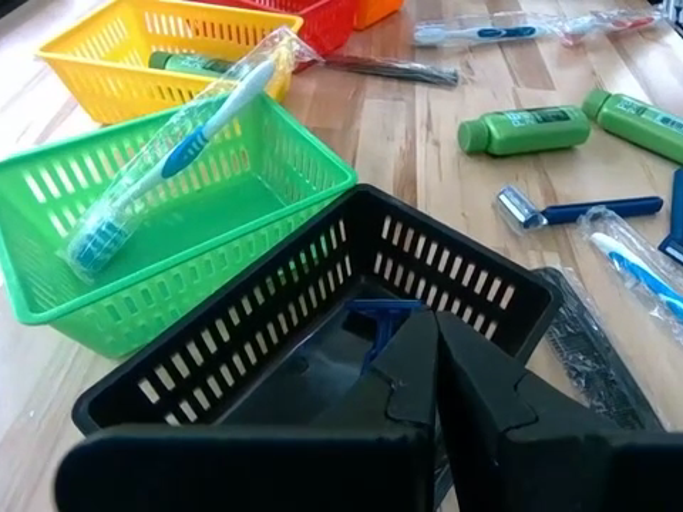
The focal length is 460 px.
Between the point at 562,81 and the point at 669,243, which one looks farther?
the point at 562,81

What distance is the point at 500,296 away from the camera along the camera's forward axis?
0.209 meters

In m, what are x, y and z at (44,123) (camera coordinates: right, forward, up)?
(-0.226, 0.377, 0.102)

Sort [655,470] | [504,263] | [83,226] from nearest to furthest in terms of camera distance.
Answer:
[655,470]
[504,263]
[83,226]

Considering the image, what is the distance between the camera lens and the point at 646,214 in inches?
11.77

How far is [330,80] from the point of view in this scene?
42.7cm

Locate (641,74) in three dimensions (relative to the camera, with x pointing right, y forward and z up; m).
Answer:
(0.309, 0.444, 0.188)

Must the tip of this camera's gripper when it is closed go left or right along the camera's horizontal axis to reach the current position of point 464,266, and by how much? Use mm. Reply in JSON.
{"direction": "right", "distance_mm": 38}

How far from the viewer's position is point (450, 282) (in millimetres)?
226

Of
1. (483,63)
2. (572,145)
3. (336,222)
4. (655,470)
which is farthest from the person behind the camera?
(483,63)

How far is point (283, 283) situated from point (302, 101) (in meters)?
0.232

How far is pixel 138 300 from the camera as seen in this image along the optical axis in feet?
0.682

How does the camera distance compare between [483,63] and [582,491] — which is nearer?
[582,491]

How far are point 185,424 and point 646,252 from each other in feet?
0.909

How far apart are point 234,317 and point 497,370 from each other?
0.154m

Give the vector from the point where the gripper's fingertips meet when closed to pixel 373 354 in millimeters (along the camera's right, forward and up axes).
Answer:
(-5, 123, -29)

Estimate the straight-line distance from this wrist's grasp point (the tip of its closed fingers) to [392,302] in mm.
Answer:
137

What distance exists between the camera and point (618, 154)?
0.350m

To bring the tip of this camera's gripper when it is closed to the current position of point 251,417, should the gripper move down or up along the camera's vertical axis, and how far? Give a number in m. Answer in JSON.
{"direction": "down", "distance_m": 0.053}

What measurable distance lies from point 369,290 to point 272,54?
156 mm

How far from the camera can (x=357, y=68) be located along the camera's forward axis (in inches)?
17.37

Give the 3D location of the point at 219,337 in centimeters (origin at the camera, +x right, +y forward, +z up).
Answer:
(-5.1, 20.1, -3.5)

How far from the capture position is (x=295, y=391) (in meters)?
0.220

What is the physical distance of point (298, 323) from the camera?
0.783 ft

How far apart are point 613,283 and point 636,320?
0.026 m

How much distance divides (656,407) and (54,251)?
326mm

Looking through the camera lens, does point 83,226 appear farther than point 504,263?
Yes
